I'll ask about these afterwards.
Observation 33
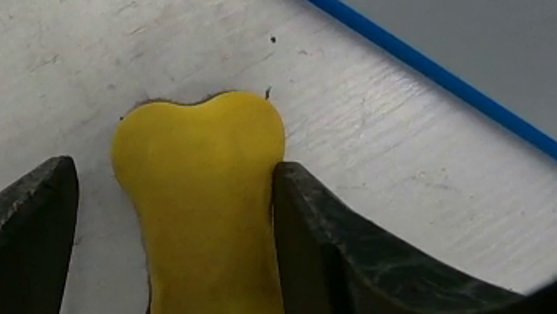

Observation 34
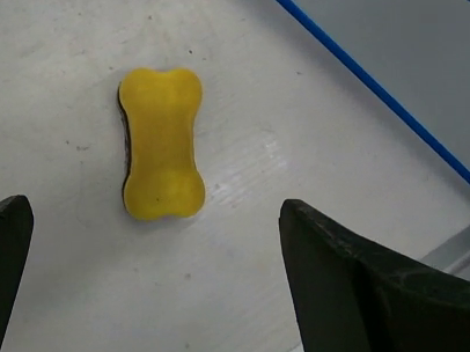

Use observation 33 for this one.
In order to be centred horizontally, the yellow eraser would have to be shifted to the right.
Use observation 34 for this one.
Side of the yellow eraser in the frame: left.
